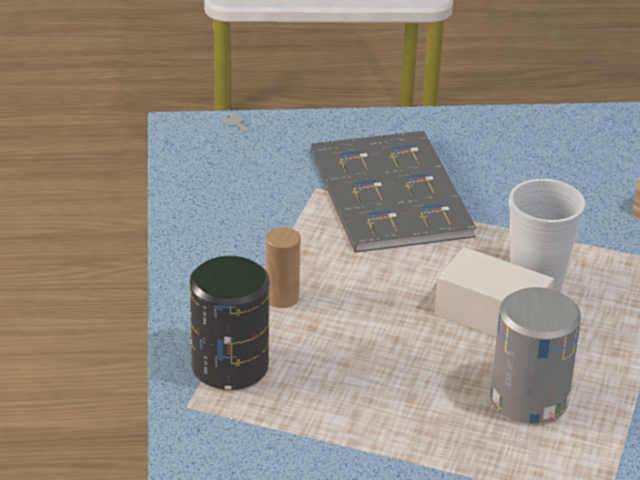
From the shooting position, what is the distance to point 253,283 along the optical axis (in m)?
1.594

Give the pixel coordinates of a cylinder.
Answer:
(283, 266)

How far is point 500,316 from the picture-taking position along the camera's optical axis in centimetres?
157.2

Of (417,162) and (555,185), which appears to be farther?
(417,162)

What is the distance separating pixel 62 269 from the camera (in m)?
3.166

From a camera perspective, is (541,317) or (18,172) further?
(18,172)

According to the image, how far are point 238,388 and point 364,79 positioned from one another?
7.095ft

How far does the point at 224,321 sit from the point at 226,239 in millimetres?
261

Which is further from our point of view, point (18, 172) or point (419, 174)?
point (18, 172)

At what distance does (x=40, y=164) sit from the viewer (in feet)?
11.286

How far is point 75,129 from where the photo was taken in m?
3.546

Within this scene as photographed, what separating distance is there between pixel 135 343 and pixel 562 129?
3.895 ft

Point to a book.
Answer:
(391, 191)

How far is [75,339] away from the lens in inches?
118.35

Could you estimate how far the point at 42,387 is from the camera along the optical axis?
2903 mm

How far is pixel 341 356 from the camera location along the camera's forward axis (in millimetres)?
1684

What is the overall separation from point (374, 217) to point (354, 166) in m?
0.099

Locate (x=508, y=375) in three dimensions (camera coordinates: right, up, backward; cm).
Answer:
(17.2, -12.4, -158.6)

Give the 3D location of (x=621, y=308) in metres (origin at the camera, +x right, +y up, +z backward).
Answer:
(0.305, -0.069, -1.755)
